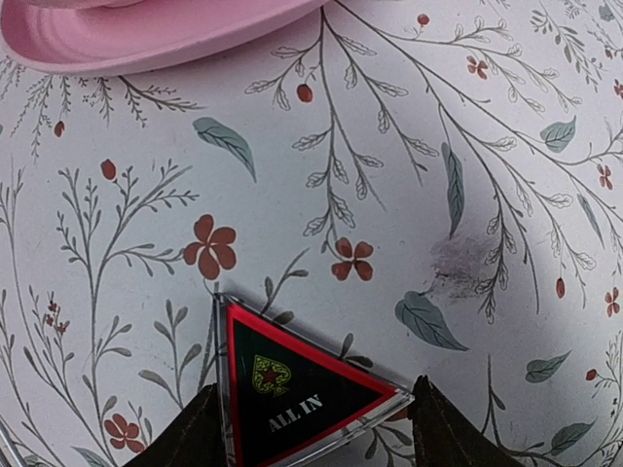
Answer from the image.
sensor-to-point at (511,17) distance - 132 millimeters
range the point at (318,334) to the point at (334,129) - 69 millimeters
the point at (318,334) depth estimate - 102 millimeters
